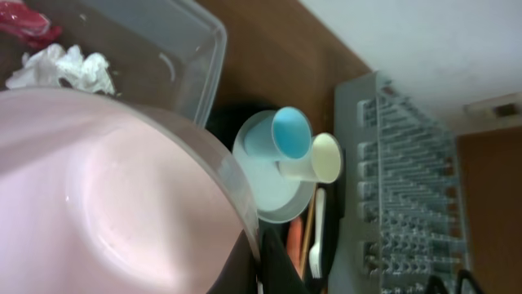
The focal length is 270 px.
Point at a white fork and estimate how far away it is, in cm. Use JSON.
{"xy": [316, 251], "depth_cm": 48.1}
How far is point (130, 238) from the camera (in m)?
0.134
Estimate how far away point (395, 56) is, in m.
0.701
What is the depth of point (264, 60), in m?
0.495
